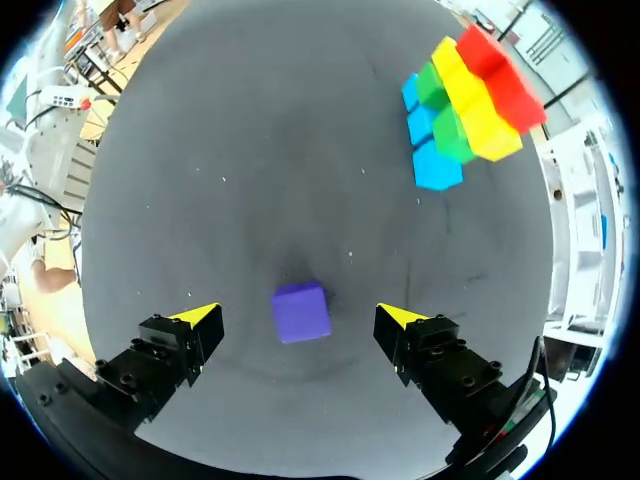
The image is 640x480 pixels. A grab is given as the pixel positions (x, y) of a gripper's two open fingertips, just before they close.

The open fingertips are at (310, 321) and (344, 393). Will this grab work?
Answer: No

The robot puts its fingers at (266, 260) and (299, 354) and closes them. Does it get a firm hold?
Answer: Yes

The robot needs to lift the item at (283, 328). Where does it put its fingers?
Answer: [[262, 313], [340, 297]]

